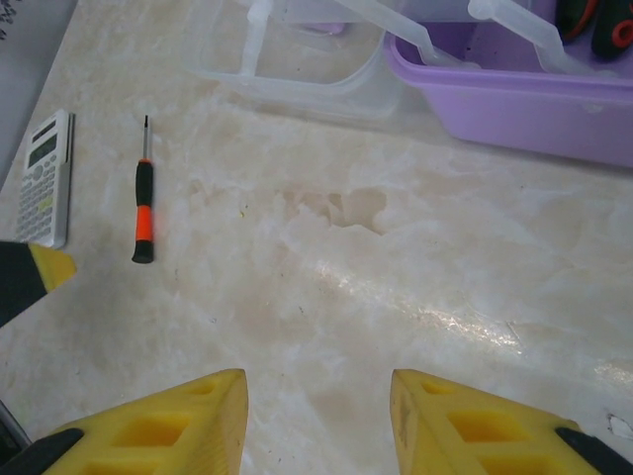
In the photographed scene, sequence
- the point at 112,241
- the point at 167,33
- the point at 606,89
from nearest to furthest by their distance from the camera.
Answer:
the point at 606,89 < the point at 112,241 < the point at 167,33

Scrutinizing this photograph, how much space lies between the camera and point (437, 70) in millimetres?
150

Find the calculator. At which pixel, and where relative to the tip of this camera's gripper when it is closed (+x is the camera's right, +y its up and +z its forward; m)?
(44,178), offset (-0.299, 0.104, 0.328)

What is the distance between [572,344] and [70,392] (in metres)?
0.377

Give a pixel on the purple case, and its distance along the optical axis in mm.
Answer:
[534, 111], 148 mm

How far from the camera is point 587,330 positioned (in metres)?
0.167

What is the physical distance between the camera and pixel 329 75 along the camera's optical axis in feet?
0.890

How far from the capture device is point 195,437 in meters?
0.061

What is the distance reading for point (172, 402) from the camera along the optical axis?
2.87 inches

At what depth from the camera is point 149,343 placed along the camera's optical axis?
30.0 cm

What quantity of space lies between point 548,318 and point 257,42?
0.654 feet

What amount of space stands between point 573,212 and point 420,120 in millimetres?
96

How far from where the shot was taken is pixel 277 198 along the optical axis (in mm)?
270

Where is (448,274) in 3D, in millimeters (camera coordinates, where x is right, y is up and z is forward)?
(68, -17, 201)

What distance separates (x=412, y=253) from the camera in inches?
8.39

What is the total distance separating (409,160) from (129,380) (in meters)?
0.266

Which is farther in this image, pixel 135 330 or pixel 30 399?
pixel 30 399

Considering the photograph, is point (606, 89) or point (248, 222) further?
point (248, 222)

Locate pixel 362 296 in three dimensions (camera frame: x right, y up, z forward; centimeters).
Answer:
(2.6, -3.1, 22.2)
